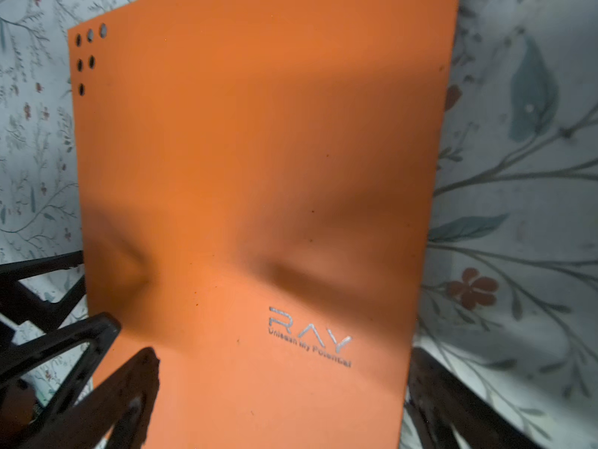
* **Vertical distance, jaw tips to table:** 3.9 cm
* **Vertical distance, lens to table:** 11.4 cm
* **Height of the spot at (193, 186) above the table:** 1.7 cm
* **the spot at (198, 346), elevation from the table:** 1.8 cm
